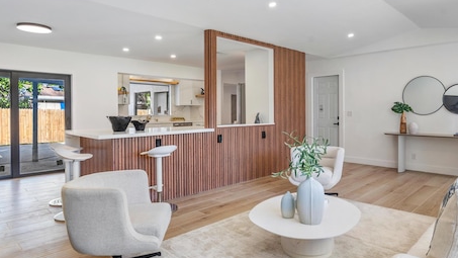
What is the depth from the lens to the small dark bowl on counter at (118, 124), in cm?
424.2
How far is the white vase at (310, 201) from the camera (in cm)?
244.3
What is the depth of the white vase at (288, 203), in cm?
259.8
